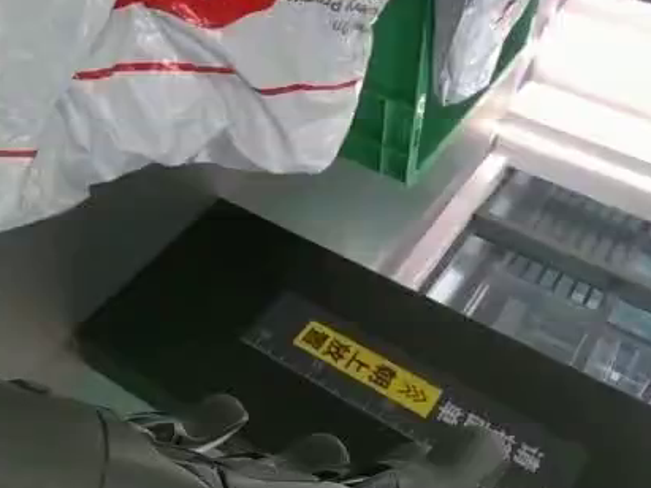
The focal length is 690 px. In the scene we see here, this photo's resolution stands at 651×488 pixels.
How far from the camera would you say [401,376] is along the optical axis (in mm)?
389

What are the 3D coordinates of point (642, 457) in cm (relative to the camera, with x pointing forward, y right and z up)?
(34.9, 16.4, -11.1)

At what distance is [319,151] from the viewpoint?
0.379m

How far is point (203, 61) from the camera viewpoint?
1.031ft

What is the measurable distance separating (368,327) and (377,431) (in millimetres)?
71

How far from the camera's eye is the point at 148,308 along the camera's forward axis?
429 mm

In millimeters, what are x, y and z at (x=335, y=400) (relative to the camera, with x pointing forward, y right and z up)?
(380, 5, -88)

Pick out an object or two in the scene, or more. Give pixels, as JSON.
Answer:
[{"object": "parcel", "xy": [113, 35]}]

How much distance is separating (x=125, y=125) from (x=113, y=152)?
0.019 m

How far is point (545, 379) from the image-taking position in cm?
38.5

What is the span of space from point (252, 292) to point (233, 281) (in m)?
0.016

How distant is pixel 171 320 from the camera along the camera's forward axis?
42.2 cm

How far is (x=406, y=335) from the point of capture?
1.346 ft

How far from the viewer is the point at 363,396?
1.251ft
